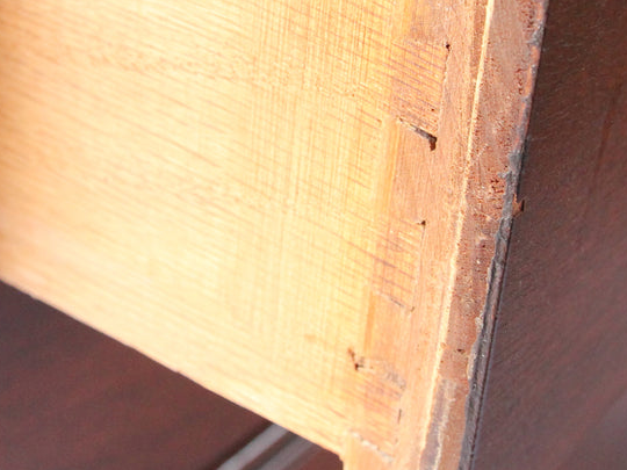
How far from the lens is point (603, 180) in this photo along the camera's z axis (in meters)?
0.25

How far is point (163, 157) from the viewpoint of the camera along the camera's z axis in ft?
0.89

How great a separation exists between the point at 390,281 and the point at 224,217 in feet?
0.14

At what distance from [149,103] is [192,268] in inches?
1.4

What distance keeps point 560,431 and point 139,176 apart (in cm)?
10

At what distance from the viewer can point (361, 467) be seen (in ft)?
0.88

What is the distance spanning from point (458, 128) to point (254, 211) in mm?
57

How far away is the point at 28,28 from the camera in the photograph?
29 centimetres

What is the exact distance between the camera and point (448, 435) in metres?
0.25

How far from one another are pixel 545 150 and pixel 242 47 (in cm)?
6

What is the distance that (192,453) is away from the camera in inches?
18.1

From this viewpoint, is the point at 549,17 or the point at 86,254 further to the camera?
the point at 86,254

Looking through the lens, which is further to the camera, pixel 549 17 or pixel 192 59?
pixel 192 59

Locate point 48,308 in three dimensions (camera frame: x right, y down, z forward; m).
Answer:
(-0.08, 0.02, 0.38)

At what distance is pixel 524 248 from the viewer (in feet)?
0.75

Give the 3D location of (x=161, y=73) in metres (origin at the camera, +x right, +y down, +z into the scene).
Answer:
(-0.03, -0.03, 0.26)

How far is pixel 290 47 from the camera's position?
24 cm

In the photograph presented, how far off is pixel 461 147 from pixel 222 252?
7 cm

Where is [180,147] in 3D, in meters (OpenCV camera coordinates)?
(-0.03, -0.02, 0.27)

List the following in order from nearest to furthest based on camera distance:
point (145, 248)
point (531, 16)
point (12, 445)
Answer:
point (531, 16) → point (145, 248) → point (12, 445)

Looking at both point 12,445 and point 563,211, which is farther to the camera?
point 12,445

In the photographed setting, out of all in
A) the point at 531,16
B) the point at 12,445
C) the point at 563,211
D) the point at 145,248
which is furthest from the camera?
the point at 12,445

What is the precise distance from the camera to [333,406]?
0.27m
